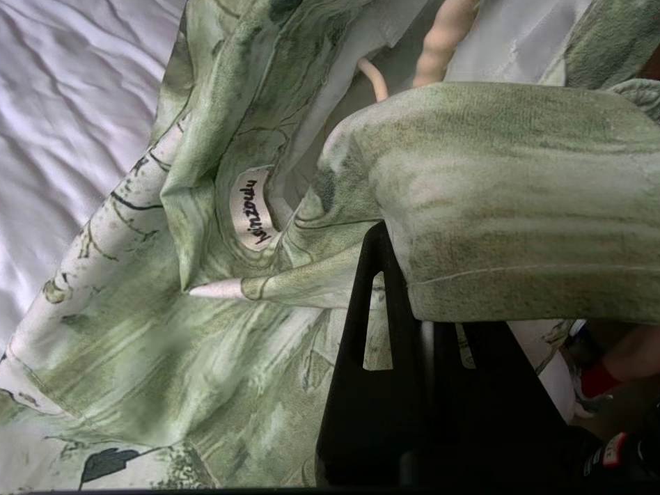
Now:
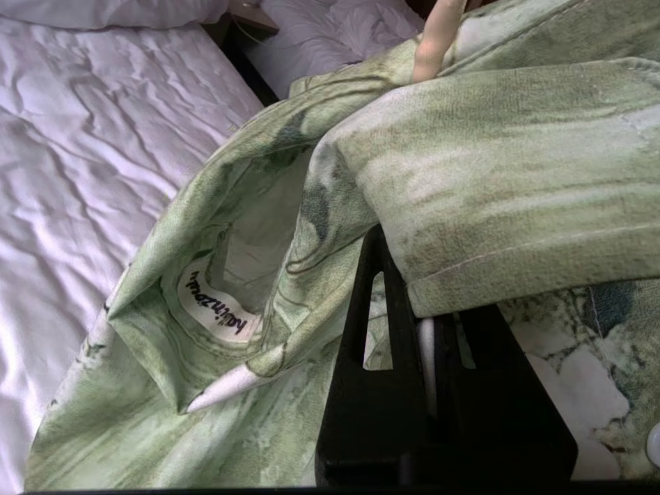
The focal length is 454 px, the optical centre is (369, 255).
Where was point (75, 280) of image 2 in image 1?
[55, 165]
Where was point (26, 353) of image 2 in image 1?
[10, 243]
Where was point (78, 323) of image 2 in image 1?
[65, 212]
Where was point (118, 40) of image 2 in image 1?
out of view
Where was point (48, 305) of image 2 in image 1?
[27, 192]
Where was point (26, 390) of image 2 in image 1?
[16, 281]
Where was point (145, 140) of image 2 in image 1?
[116, 6]
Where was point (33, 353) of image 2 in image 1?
[18, 243]
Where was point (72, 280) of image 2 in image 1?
[51, 165]
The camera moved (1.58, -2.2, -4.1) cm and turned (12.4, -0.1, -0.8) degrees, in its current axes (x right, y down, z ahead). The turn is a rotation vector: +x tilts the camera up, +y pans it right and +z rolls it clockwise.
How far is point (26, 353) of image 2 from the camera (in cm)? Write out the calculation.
Same point in image 1: (10, 243)
Lens distortion: small
With the camera's turn undone = (10, 243) rotated by (-12.4, 0.1, 0.8) degrees = (5, 337)
Disparity in x = 5 − 26 = -21 px
Pixels from centre = 5 − 369 = -364 px
Depth = (focal length × move right − pixels from centre × move ahead) / disparity = (454 × 1.58 − (-364) × (-4.1)) / (-21) = (717.32 − 1492.4) / (-21) = -775.08 / (-21) = 36.9 cm
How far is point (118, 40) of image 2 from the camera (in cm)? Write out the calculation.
Same point in image 1: out of view, so can't triangulate
Estimated depth ≈ 82.4 cm
